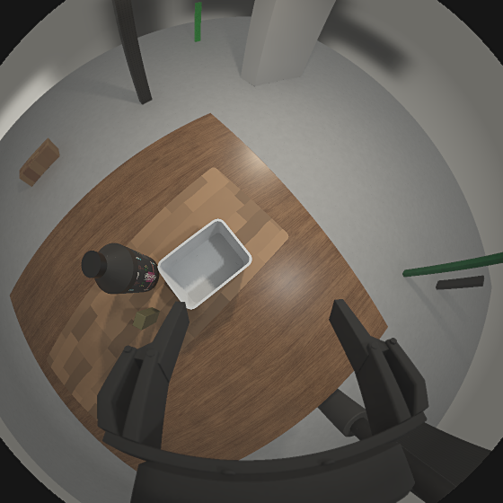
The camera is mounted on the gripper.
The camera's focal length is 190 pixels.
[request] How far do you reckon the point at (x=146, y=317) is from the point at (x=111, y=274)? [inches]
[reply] 3.7
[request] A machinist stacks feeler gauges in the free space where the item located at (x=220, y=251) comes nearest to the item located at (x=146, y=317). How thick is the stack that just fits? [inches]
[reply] 2.3
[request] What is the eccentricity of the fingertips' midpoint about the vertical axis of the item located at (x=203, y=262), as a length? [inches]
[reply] 2.9
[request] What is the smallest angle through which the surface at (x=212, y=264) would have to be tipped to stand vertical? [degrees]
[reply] 90
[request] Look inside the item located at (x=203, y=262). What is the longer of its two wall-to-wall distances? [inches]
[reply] 4.5
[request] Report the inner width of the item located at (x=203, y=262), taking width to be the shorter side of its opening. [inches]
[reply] 3.0
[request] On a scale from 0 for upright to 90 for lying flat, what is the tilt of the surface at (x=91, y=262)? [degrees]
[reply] 90
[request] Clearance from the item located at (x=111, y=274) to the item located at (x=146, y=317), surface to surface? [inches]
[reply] 1.1
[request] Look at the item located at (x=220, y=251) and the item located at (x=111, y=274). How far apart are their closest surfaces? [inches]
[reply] 0.8
